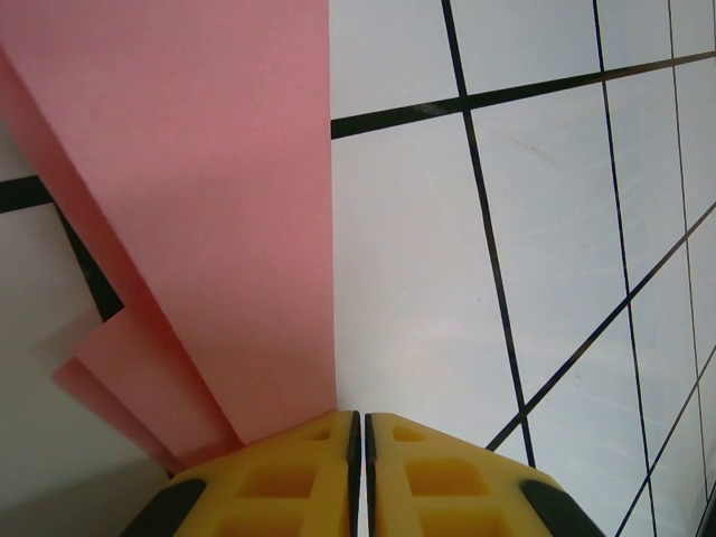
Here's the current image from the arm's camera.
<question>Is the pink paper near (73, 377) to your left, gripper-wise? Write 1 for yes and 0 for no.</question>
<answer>1</answer>
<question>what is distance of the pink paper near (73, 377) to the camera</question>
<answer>65 mm</answer>
